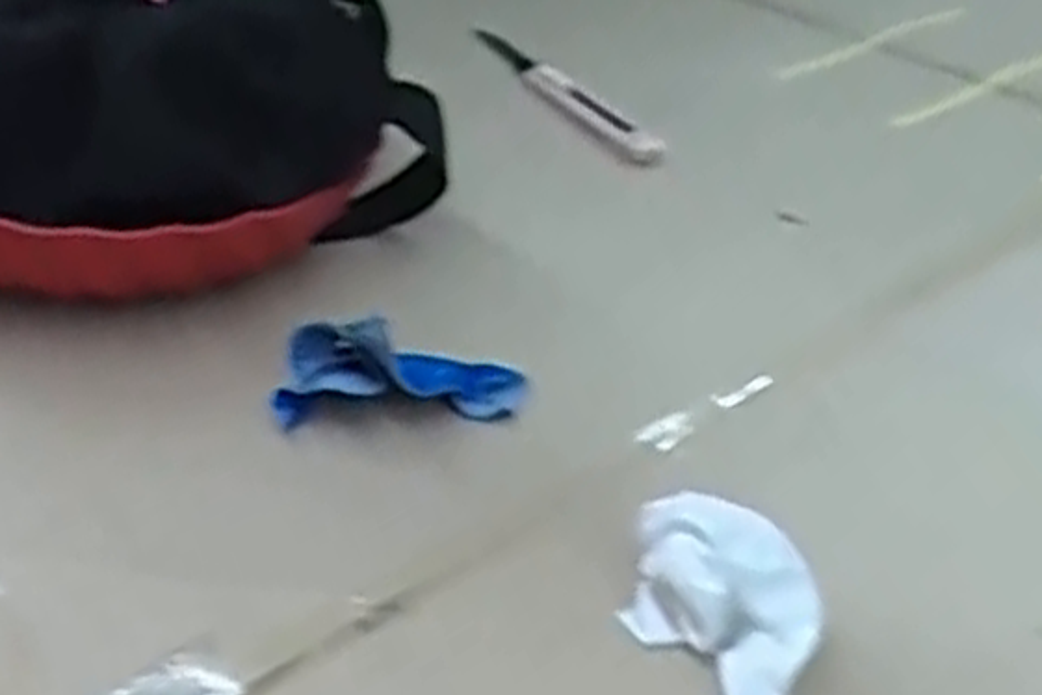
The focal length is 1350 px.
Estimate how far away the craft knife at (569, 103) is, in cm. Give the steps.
Edge pixels: (472, 30), (659, 160)
Real size parallel to the image plane ≈ 11.9 cm
Apparent size = √((659 − 472)² + (160 − 30)²) = 228 px
Depth = focal length × real size / apparent size = 1350 × 11.9 / 228 = 70.5 cm
